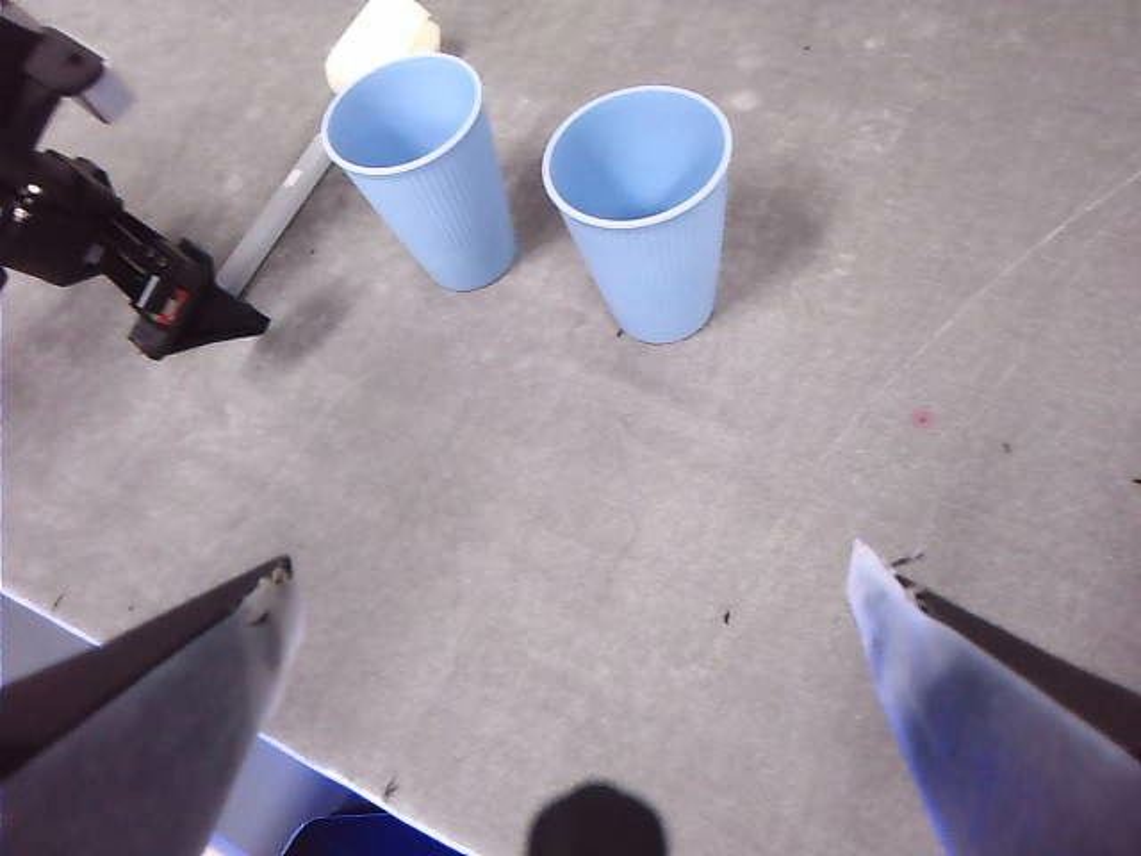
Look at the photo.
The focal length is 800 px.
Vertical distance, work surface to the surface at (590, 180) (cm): 8
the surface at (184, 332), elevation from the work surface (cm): 5
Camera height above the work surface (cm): 36
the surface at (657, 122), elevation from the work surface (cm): 9
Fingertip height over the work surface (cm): 23
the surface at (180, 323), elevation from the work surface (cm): 6
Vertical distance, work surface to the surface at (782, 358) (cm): 0
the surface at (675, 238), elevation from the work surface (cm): 9
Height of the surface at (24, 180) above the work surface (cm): 15
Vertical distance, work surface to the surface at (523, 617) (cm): 0
